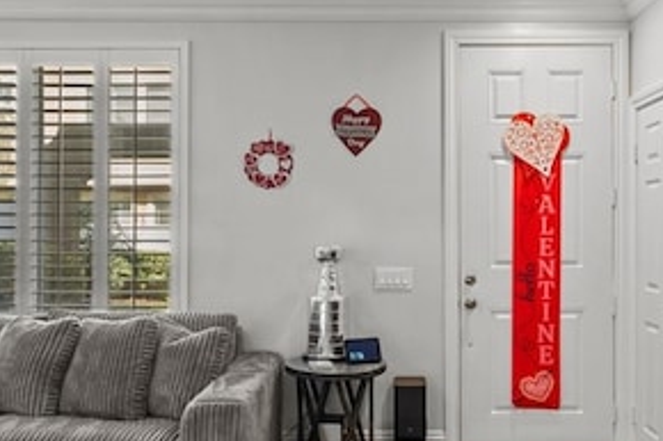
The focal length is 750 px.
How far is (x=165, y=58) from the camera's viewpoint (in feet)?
14.0

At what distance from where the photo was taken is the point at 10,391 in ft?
11.5

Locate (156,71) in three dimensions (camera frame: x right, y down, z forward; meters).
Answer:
(-0.97, -0.83, 4.27)

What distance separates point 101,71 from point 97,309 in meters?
1.32

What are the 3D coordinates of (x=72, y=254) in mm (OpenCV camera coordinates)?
(-1423, 189, 4261)

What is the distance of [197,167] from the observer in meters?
4.25

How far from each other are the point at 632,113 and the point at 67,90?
313cm

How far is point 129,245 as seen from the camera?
4.25m

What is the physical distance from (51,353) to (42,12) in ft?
6.33

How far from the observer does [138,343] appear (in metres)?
3.51

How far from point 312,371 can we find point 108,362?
940 millimetres

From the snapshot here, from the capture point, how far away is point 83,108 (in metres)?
4.28

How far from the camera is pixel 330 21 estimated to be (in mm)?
4229

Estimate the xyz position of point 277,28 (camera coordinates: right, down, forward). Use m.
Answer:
(-0.29, -1.08, 4.25)

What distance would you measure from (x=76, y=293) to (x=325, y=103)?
1.73m

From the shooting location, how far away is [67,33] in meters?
4.30

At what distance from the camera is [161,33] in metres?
4.28

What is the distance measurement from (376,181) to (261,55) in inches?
37.6
